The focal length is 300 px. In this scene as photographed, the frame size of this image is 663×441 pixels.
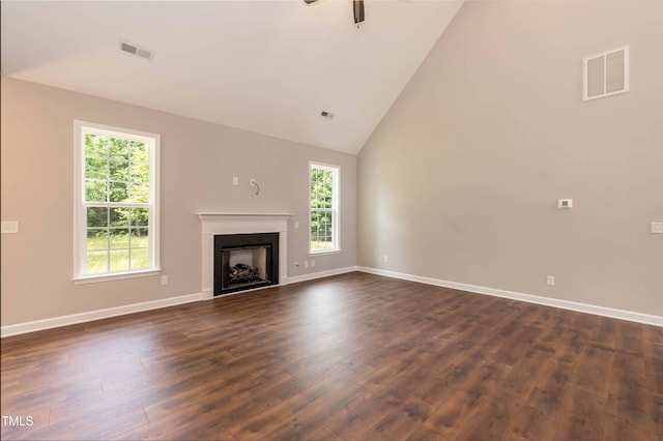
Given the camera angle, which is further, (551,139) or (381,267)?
(381,267)

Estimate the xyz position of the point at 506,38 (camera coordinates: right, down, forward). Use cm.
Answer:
(255, -266, 438)

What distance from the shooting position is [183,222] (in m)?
4.11

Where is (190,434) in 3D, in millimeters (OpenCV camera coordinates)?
(-791, 1197, 1675)

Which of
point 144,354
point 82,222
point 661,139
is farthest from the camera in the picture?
point 661,139

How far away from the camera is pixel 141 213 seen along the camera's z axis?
3.79 m

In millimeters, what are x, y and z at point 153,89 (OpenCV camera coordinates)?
(-2137, -1576, 3602)

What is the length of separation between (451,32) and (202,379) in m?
5.82

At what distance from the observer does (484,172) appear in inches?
183

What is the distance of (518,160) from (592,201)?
1.01m

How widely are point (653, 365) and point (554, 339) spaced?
2.21 ft

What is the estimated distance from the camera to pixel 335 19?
383 cm

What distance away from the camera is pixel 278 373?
2324 millimetres

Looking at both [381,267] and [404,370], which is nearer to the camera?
[404,370]

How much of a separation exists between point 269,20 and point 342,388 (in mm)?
3849

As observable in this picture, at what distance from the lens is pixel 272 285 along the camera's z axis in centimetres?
512

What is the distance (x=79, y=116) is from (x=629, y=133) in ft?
19.5

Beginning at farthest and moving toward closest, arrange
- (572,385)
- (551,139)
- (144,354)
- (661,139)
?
(551,139)
(661,139)
(144,354)
(572,385)

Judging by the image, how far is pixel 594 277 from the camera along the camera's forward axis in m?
3.75

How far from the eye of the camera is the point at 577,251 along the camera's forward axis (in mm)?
3854

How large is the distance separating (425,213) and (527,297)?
1985 mm

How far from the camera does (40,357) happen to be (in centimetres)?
179

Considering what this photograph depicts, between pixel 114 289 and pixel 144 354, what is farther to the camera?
pixel 114 289
